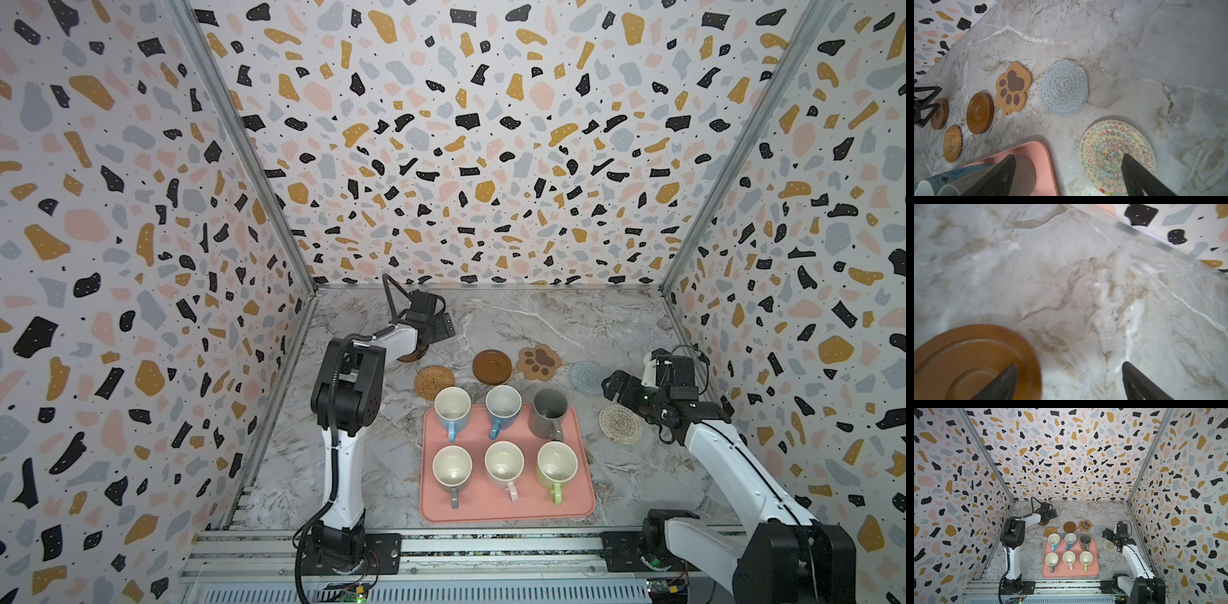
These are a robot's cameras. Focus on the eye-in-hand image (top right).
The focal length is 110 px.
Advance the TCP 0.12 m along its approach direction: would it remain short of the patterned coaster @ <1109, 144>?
No
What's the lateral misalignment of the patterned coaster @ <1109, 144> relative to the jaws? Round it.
Right 0.06 m
